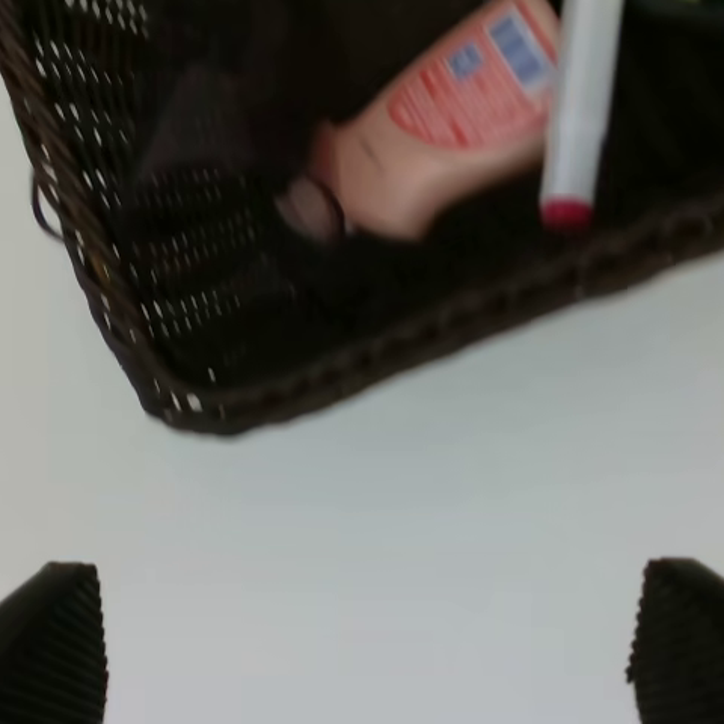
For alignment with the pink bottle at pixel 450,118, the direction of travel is right.
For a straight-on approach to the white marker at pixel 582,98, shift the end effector 6.5 cm right and 4.4 cm up.
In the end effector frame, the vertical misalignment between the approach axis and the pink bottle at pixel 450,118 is 3.4 cm up.
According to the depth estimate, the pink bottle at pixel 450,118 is 29.4 cm from the camera.
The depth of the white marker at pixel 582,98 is 26.2 cm.
